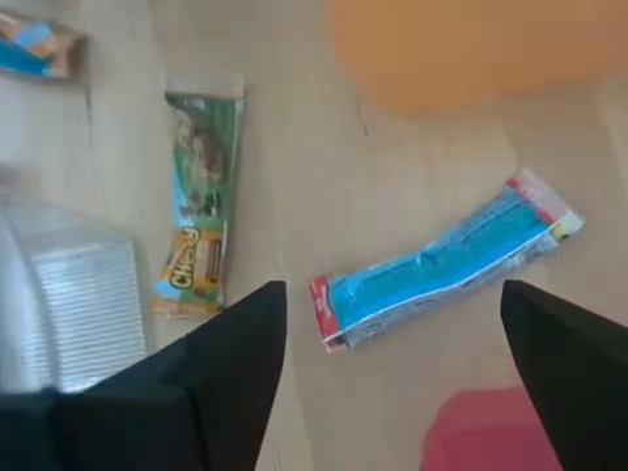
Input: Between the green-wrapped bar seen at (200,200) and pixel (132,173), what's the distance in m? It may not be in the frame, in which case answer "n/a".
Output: 0.064
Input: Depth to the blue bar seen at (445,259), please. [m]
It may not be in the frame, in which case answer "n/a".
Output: 0.202
